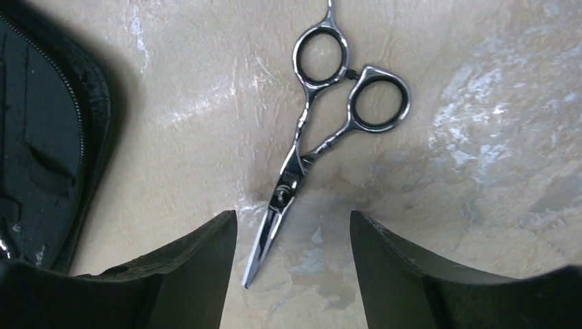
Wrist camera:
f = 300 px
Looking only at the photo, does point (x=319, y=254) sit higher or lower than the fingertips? In the photo, point (x=319, y=254) appears lower than the fingertips.
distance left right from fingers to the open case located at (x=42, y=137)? Probably 14.1 centimetres left.
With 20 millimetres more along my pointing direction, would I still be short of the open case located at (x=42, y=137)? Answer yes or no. yes
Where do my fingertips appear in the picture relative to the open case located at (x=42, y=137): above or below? In the picture, the fingertips are below the open case located at (x=42, y=137).
